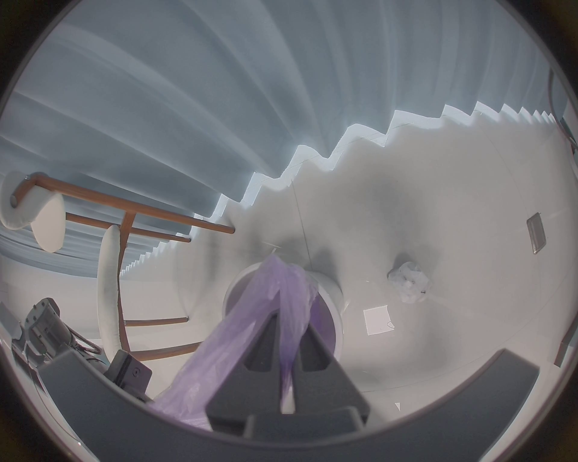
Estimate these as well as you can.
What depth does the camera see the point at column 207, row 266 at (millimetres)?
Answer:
672 mm.
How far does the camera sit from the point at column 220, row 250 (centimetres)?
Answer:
65.3 cm from the camera.
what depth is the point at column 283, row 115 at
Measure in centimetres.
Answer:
Somewhere near 39.0 cm.
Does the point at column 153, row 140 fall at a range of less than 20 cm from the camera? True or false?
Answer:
false
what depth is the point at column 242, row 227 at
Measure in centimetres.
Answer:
I'd say 62.0 cm.
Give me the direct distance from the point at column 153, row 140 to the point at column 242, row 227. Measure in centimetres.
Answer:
I'd say 42.9 cm.
